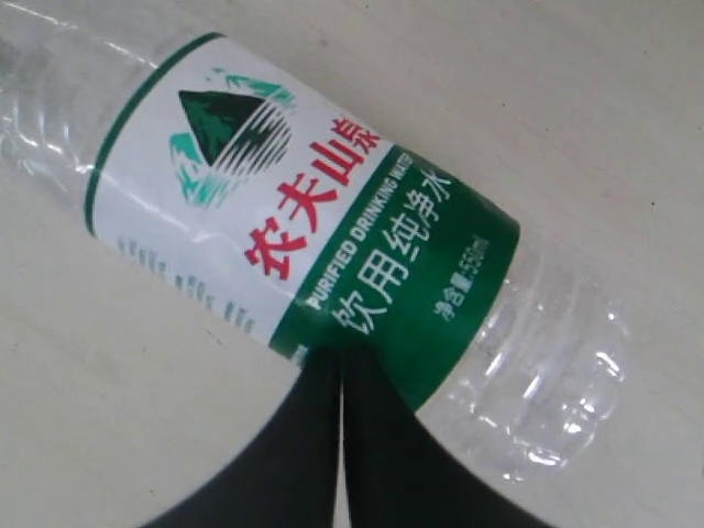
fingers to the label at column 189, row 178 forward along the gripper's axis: 2 centimeters
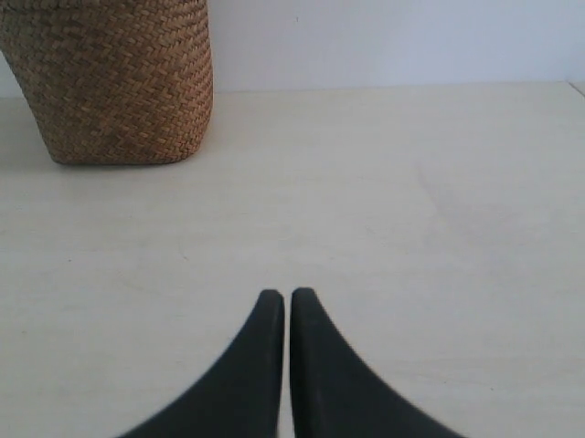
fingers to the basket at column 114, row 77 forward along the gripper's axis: 35 centimeters
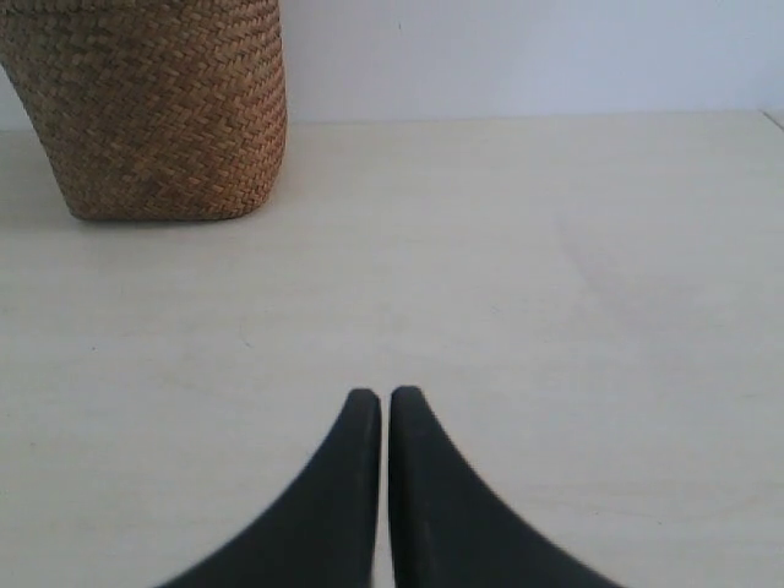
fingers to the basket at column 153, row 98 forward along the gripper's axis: 35 centimeters
